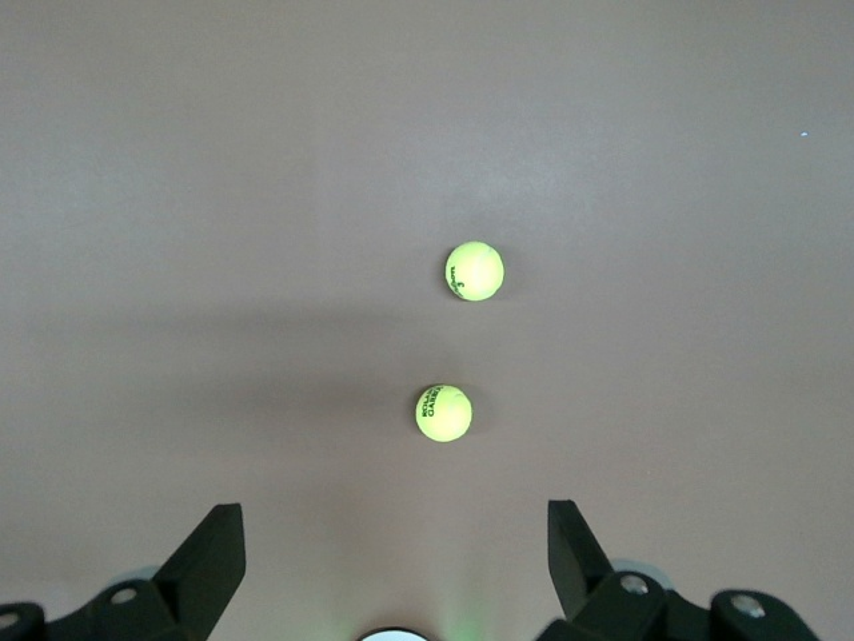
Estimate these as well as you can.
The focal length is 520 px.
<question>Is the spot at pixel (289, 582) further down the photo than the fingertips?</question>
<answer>yes</answer>
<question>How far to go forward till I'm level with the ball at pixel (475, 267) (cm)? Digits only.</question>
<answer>42.1</answer>
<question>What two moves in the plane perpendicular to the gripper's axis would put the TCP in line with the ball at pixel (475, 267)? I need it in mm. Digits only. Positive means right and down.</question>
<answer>[65, -72]</answer>
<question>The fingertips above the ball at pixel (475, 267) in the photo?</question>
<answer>no</answer>
